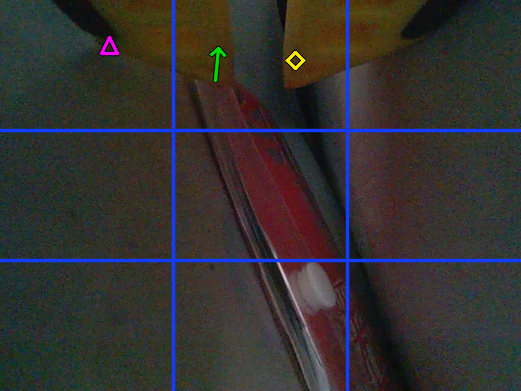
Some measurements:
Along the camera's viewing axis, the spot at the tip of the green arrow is 2.7 inches out.
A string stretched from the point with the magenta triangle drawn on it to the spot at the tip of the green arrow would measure 0.9 inches.
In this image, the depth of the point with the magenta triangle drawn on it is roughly 2.6 inches.
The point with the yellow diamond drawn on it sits 2.9 inches from the camera.
